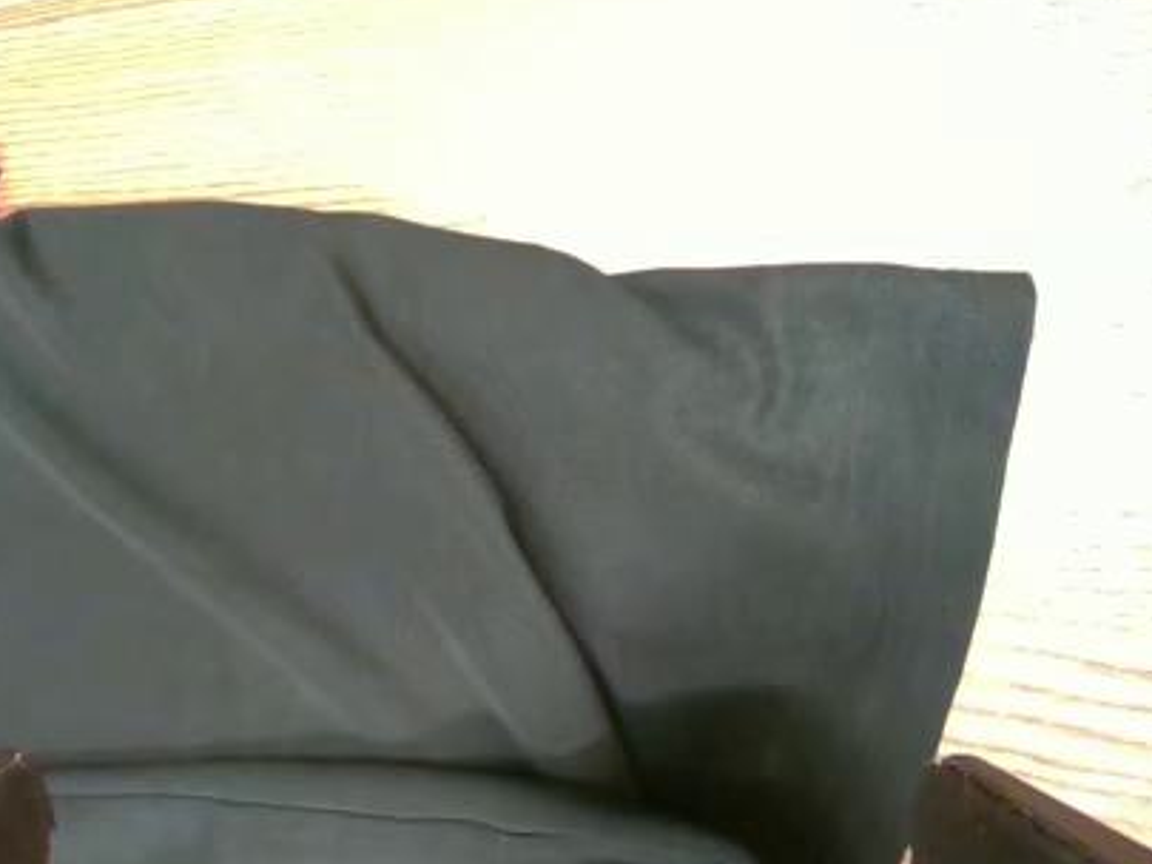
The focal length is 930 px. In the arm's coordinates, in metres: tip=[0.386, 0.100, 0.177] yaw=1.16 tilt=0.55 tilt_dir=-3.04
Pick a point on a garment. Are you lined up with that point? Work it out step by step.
Garment: pixel (433, 549)
Going straight down, the gripper lands at: (662, 610)
Gap right in the picture ≈ -0.072 m
Gap up in the picture ≈ 0.015 m
Picture right, in the arm's axes = (cos(yaw), sin(yaw)) = (cos(1.16), sin(1.16)) = (0.399, 0.917)
Picture up, in the arm's axes = (-sin(yaw), cos(yaw)) = (-0.917, 0.399)
Move = gap right * picture right + gap up * picture up = -0.072 * (0.399, 0.917) + 0.015 * (-0.917, 0.399) = (-0.042, -0.060) m
New position = tip + move = (0.386, 0.100) + (-0.042, -0.060) = (0.344, 0.040) m
Length of the move = sqrt((-0.042)^2 + (-0.060)^2) = 0.073 m
Lined up (within 0.02 m)? 0.073 >= 0.02, so no
